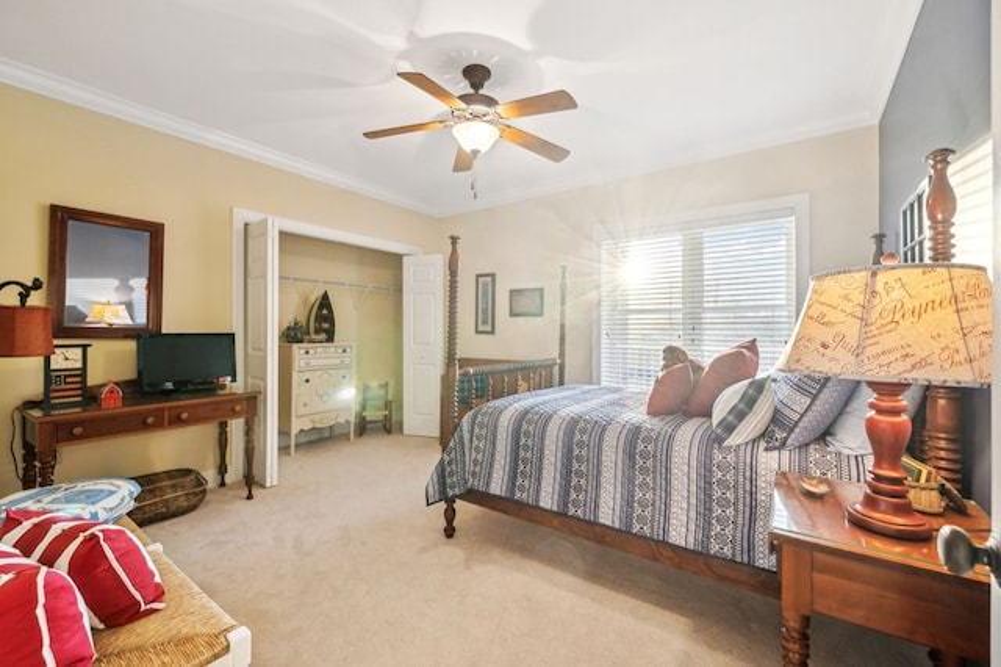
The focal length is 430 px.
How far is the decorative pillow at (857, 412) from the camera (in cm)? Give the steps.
Opposite edges: (827, 446), (924, 386)
Real size: about 42.5 cm
Apparent size = sqrt((924 - 827)^2 + (446 - 386)^2) = 114 px
Depth = focal length * real size / apparent size = 430 * 42.5 / 114 = 160.3 cm
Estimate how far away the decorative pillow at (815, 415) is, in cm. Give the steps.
Opposite edges: (772, 384), (859, 384)
Real size: about 33.0 cm
Apparent size = 859 - 772 = 87 px
Depth = focal length * real size / apparent size = 430 * 33.0 / 87 = 163.1 cm
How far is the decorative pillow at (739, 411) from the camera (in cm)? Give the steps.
Opposite edges: (743, 381), (743, 444)
Real size: about 25.4 cm
Apparent size = 444 - 381 = 63 px
Depth = focal length * real size / apparent size = 430 * 25.4 / 63 = 173.4 cm
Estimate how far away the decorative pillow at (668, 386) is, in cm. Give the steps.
Opposite edges: (685, 362), (661, 416)
Real size: about 29.2 cm
Apparent size = sqrt((685 - 661)^2 + (416 - 362)^2) = 59 px
Depth = focal length * real size / apparent size = 430 * 29.2 / 59 = 212.8 cm
